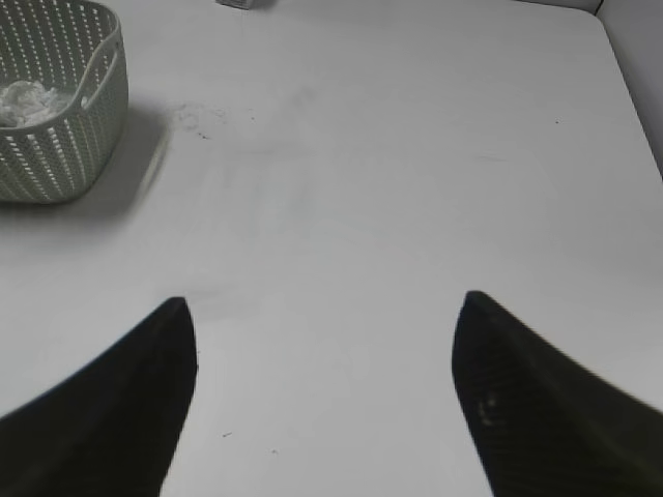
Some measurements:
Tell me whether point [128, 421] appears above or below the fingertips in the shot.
Below
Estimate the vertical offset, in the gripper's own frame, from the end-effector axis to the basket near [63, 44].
Up: 3.8 cm
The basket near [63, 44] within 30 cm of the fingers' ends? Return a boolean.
False
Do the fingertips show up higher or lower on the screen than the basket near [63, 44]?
Lower
